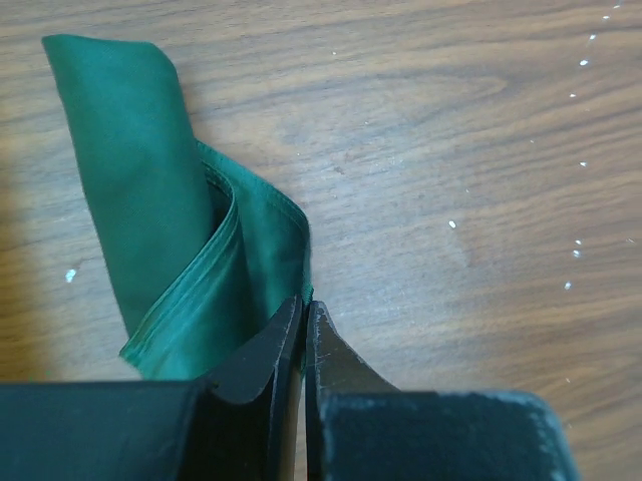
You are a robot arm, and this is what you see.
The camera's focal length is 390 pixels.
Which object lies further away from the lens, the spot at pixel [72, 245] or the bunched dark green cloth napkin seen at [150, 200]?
Probably the spot at pixel [72, 245].
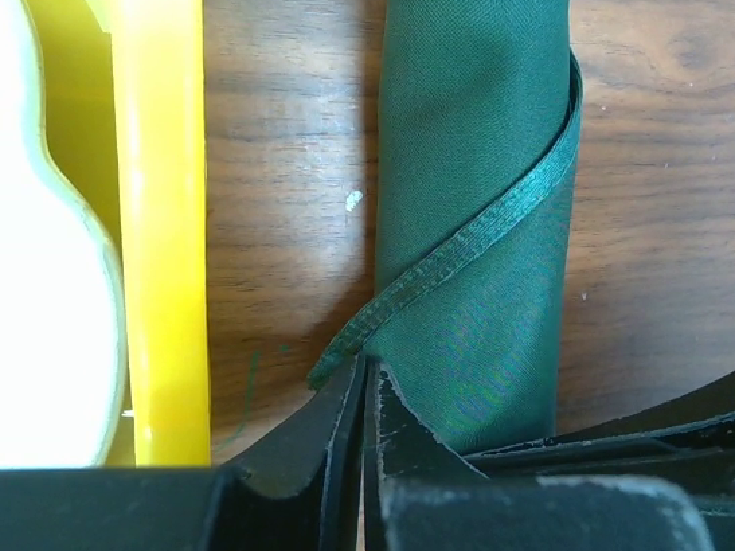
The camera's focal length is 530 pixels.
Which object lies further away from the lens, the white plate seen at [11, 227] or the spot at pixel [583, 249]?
Probably the spot at pixel [583, 249].
